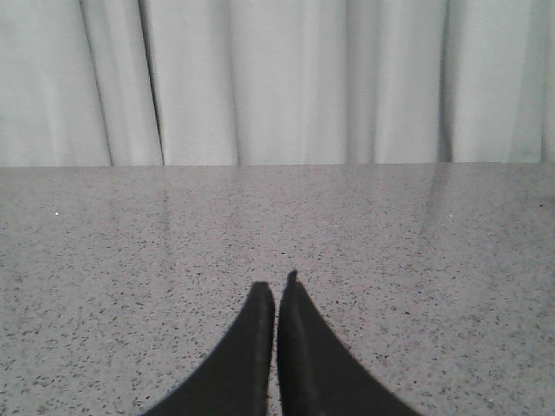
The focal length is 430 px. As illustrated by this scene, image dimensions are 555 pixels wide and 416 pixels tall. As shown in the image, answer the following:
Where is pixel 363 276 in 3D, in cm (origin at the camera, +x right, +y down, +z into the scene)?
(6.5, 6.6, 32.7)

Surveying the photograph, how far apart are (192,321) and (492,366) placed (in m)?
0.178

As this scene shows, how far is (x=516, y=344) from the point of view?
0.255 meters

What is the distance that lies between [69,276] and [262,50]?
0.388 metres

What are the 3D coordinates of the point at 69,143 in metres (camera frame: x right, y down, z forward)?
(-0.293, -0.067, 0.607)

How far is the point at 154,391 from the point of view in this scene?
223 mm

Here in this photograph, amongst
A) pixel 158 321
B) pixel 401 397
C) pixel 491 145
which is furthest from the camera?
pixel 491 145

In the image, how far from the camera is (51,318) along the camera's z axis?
0.283 meters

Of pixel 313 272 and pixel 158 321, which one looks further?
pixel 313 272

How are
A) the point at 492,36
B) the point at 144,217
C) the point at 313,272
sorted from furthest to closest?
the point at 492,36 → the point at 144,217 → the point at 313,272

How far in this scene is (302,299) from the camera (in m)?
0.100

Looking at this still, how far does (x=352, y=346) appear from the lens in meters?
0.254

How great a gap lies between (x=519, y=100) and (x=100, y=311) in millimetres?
576

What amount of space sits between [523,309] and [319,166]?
0.357 meters

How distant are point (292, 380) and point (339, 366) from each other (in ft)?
0.036

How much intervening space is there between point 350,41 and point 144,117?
30.2 centimetres

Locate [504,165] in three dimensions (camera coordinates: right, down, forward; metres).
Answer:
(0.321, -0.037, 0.613)

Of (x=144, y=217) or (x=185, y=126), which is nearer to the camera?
(x=144, y=217)

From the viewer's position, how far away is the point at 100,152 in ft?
2.002

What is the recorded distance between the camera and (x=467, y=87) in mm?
598

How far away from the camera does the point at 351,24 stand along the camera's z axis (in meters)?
0.579

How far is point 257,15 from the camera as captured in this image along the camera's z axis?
574 millimetres

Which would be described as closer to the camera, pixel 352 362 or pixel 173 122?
pixel 352 362
